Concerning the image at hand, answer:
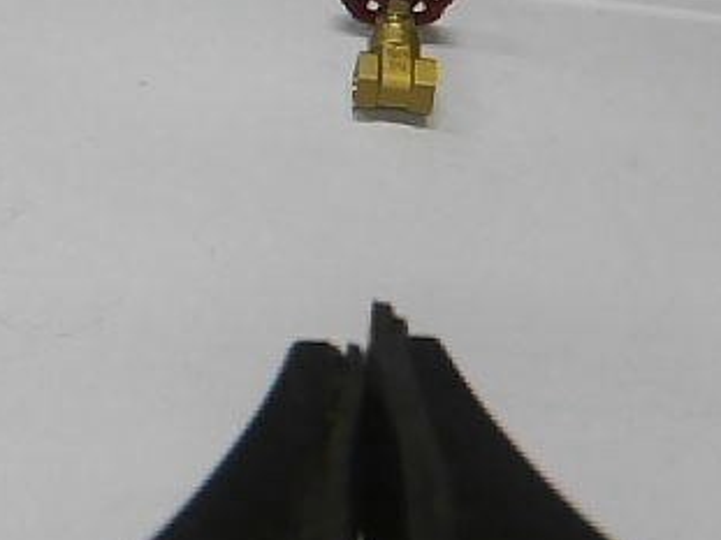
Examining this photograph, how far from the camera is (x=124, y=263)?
0.415m

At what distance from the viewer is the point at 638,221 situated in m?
0.465

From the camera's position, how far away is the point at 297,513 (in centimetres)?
8.7

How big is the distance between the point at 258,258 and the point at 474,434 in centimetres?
33.0

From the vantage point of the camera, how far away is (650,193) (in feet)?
1.566

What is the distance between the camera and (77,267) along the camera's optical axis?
411 millimetres

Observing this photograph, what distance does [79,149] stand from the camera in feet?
1.475

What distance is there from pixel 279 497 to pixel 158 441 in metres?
0.289

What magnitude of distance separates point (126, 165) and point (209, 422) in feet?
0.398

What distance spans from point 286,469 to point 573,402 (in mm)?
320

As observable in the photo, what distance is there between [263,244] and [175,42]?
12.3cm

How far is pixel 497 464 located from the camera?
0.094 meters

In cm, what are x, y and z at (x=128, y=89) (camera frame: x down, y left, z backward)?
(-7.6, 9.8, -47.6)

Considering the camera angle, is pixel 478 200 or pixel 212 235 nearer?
pixel 212 235

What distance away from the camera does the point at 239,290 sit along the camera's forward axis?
41.4cm

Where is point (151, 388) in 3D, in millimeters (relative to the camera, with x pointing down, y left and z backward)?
(39, 69, -383)

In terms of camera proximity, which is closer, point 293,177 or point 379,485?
point 379,485

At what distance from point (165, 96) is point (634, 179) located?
0.202 metres

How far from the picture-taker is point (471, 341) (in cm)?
41.4

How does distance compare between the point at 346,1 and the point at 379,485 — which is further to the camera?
the point at 346,1

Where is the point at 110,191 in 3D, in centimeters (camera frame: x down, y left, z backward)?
(-3.0, 9.6, -43.7)

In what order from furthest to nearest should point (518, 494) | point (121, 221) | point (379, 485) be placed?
point (121, 221) > point (379, 485) > point (518, 494)

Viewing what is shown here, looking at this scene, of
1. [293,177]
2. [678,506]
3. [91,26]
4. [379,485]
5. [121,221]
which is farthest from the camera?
[91,26]
